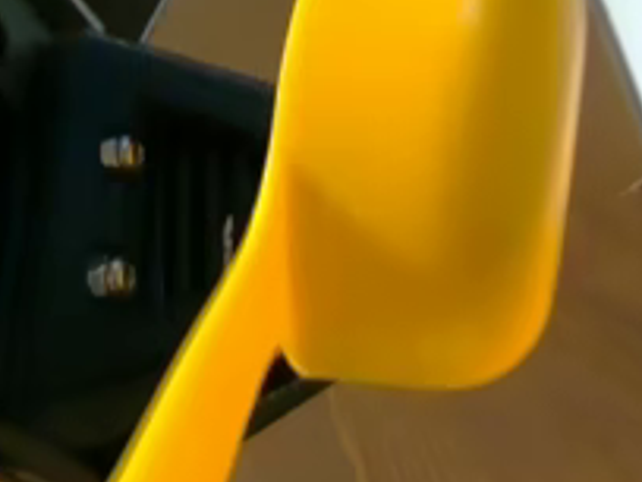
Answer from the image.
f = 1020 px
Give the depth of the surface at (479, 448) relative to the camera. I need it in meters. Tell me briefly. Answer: About 0.685 m from the camera.
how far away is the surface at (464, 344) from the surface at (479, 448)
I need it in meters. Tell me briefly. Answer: Somewhere around 0.582 m.
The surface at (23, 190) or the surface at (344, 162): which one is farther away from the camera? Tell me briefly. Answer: Looks like the surface at (23, 190).
